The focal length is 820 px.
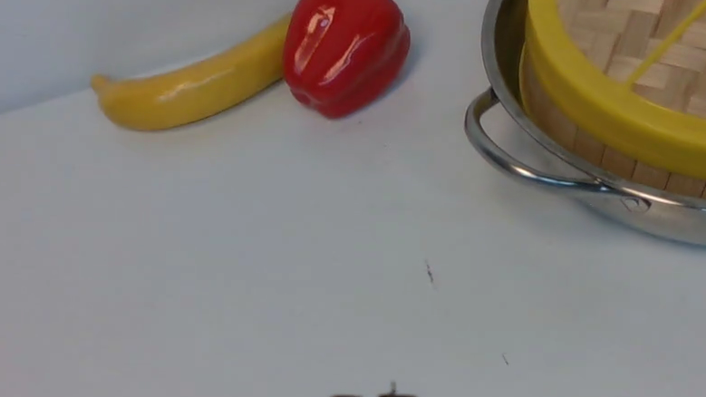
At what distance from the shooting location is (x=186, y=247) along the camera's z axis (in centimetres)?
49.0

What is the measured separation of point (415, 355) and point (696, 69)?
201 mm

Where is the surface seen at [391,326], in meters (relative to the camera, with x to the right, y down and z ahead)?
(0.020, 0.069, 0.433)

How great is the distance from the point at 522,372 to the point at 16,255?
314mm

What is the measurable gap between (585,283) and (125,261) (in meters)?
0.268

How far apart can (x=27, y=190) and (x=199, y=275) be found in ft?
0.487

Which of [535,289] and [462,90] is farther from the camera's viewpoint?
[462,90]

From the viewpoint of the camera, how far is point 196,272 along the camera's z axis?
1.563 ft

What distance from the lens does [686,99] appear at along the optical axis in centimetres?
40.7

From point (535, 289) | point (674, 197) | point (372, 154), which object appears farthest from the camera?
point (372, 154)

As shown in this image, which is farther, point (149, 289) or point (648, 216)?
point (149, 289)

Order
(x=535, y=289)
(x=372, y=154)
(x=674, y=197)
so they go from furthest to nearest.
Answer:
(x=372, y=154)
(x=535, y=289)
(x=674, y=197)

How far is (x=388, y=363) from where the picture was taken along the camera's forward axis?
1.379 feet

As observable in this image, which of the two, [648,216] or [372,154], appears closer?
[648,216]

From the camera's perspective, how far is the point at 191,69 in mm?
542

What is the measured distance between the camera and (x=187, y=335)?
0.450 metres

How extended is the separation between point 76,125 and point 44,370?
0.191m

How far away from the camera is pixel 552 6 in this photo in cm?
45.4

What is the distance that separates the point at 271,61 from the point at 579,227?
22.8cm

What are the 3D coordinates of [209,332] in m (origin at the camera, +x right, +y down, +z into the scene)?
(-0.079, 0.074, 0.449)

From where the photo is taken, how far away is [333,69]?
504 mm

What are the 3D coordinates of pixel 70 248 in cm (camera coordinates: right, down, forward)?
(-17.4, 3.1, 50.5)

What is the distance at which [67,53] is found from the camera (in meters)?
0.575
